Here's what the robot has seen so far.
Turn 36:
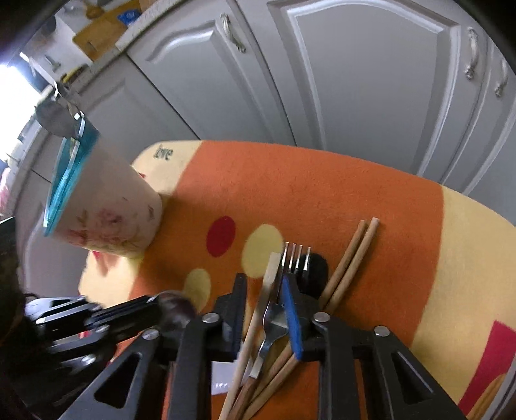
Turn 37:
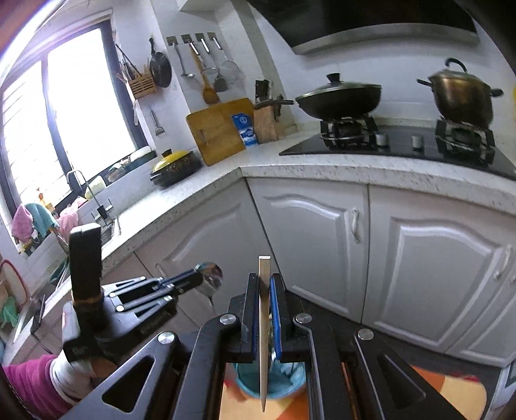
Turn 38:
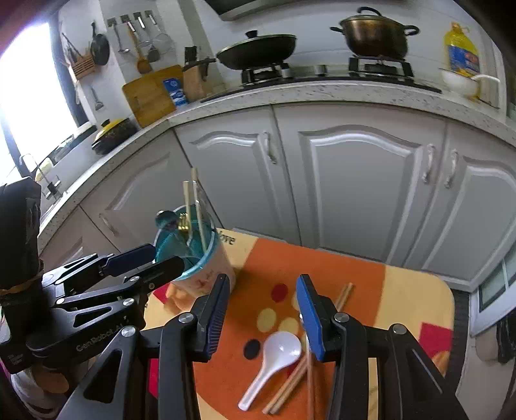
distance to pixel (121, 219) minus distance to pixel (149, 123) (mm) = -205
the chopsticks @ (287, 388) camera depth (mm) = 208
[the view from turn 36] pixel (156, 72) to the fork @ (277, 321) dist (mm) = 730
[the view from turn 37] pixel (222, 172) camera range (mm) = 683
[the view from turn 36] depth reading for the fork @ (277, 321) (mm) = 120
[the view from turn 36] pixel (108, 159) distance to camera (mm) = 130
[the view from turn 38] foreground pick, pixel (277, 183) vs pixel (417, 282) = pixel (417, 282)
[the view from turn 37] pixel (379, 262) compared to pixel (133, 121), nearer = pixel (379, 262)
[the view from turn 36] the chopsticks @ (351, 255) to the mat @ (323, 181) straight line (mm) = 64
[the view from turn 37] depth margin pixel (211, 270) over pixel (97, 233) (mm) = 133
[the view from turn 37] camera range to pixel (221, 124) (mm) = 875
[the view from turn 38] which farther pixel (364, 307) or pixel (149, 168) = pixel (149, 168)
